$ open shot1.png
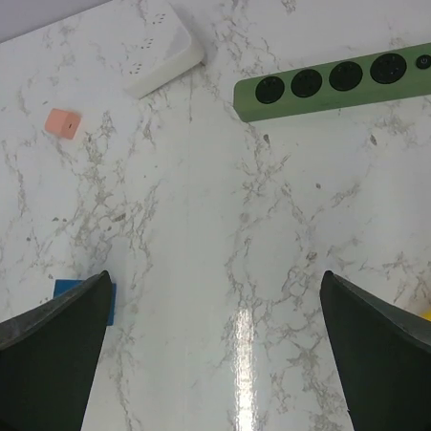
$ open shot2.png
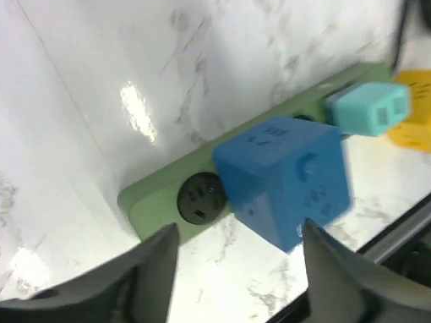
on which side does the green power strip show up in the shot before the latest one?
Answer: right
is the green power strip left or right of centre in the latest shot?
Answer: left
